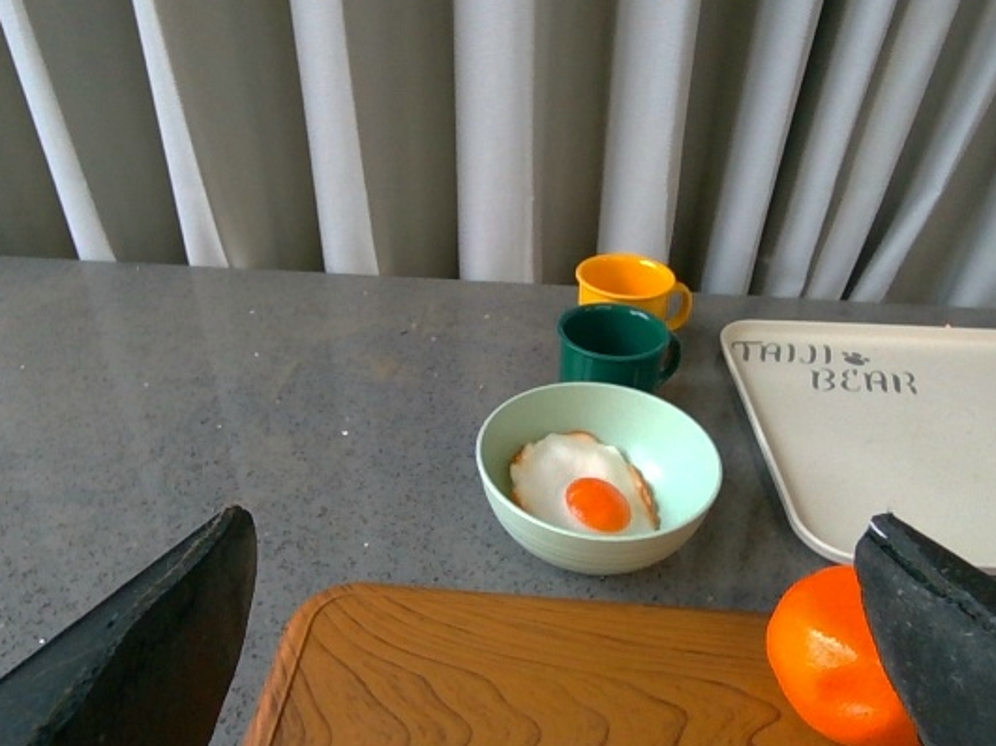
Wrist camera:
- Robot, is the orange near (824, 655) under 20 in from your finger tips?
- yes
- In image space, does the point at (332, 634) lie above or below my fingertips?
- below
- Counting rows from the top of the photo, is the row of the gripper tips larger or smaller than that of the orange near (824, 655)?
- smaller
